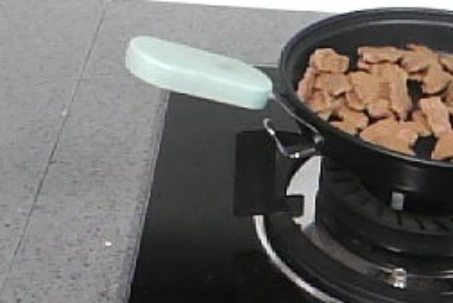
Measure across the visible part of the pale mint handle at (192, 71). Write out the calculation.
Real size ≈ 6.3 cm
Endpoints: (126, 53), (271, 93)
Apparent size = √((271 − 126)² + (93 − 53)²) = 150 px
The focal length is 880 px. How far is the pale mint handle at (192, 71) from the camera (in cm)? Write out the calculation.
Depth = focal length × real size / apparent size = 880 × 6.3 / 150 = 37.0 cm
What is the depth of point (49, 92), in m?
0.565
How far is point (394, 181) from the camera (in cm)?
38.0
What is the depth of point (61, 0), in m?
0.667
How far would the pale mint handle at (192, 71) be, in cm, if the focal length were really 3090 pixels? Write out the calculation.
Depth = focal length × real size / apparent size = 3090 × 6.3 / 150 = 129.8 cm
